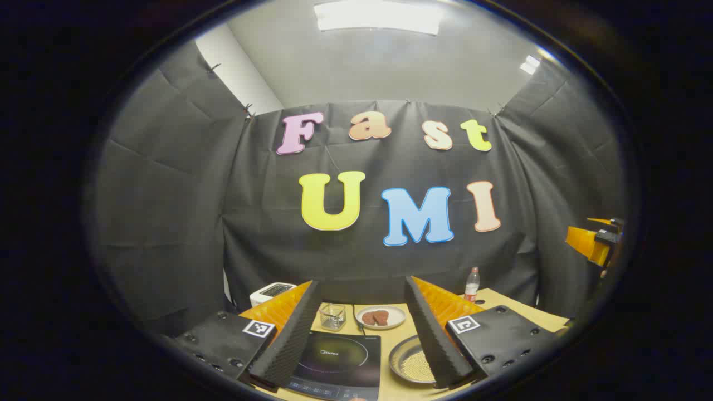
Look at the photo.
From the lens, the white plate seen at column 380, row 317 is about 62.1 cm away.
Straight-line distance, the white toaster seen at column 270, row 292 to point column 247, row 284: 45.9 cm.
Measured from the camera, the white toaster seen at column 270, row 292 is 56.9 cm away.
